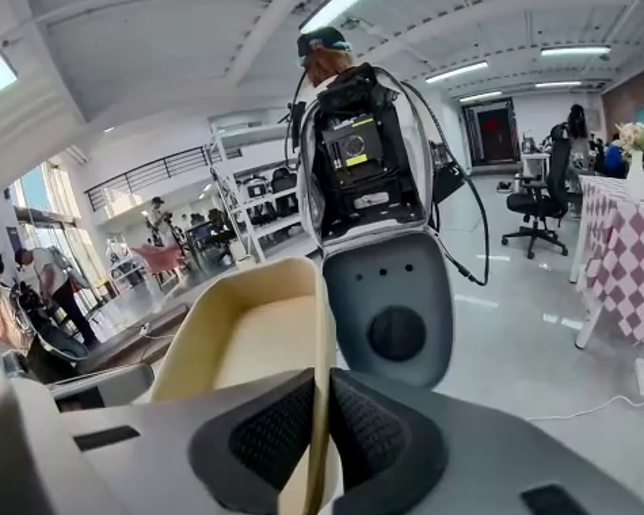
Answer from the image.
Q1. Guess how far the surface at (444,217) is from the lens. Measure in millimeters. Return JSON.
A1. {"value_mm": 2953}

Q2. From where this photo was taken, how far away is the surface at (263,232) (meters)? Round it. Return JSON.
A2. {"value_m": 2.37}

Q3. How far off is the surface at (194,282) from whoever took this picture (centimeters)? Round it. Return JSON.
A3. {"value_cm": 268}

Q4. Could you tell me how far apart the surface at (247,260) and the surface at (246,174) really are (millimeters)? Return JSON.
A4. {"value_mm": 1087}

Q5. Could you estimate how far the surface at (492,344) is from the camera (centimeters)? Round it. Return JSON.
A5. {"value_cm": 87}

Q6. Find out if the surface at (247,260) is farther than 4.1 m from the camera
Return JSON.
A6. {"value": false}

